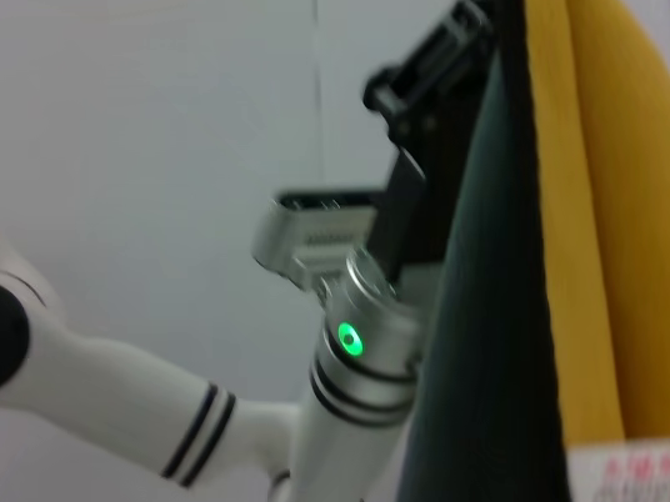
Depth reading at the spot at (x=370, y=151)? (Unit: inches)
30.6

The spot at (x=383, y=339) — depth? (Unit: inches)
15.7

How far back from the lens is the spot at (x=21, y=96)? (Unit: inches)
28.5

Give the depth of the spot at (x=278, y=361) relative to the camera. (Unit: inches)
28.9

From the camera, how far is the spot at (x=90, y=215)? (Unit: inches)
28.4

